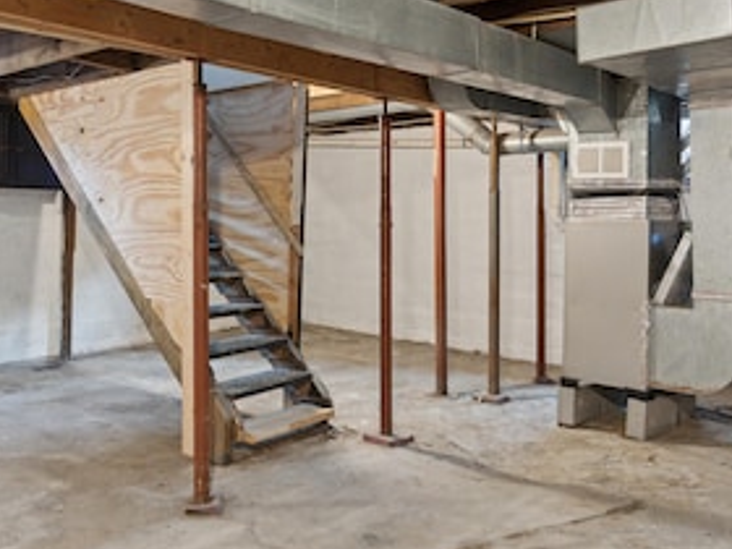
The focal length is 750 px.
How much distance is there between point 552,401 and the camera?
4726mm

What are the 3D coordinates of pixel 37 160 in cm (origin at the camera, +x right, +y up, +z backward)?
(-249, 86, -534)

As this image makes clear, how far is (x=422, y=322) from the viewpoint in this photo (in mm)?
6818

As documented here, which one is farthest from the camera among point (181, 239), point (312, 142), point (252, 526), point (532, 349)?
point (312, 142)

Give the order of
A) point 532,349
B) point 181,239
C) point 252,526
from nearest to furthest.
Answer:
1. point 252,526
2. point 181,239
3. point 532,349

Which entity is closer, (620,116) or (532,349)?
(620,116)

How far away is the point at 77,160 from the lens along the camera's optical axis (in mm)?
3859

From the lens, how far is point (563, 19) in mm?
3296

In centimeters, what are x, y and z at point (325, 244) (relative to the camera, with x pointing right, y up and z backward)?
(-44, 32, -755)

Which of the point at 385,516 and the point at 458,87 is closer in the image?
the point at 385,516

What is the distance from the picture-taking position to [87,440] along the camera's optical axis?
12.0 feet

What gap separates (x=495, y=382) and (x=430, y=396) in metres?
0.40

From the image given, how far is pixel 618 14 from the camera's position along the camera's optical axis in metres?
2.70

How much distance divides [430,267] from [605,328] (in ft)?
9.27

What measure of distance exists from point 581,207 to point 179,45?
234 centimetres

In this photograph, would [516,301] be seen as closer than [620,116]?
No

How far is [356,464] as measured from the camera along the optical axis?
3.45 meters

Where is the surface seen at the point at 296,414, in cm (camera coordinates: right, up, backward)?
(-36, -68, -375)

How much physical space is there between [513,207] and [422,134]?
104 cm

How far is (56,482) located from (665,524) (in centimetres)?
235

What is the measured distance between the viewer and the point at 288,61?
295cm

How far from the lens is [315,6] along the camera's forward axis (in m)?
1.99

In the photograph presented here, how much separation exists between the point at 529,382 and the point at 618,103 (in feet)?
7.05
